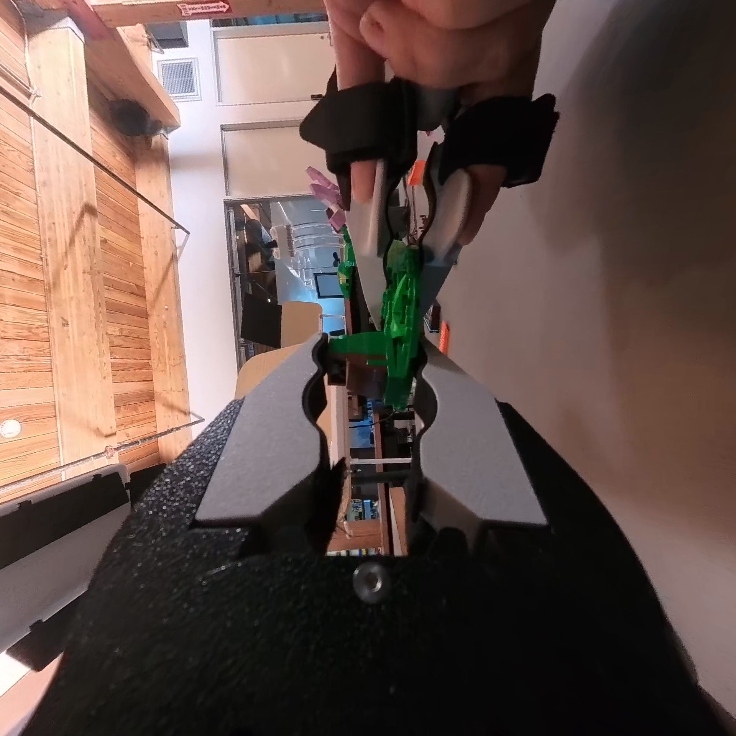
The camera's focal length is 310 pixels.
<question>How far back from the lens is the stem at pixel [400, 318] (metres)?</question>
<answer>0.13</answer>
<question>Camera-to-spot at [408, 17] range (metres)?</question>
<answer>0.09</answer>
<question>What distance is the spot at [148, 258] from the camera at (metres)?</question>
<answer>3.87</answer>
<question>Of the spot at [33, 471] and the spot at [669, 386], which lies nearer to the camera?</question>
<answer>spot at [669, 386]</answer>
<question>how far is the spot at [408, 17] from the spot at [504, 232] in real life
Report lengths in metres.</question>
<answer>0.17</answer>
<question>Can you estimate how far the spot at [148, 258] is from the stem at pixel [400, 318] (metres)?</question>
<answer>4.84</answer>
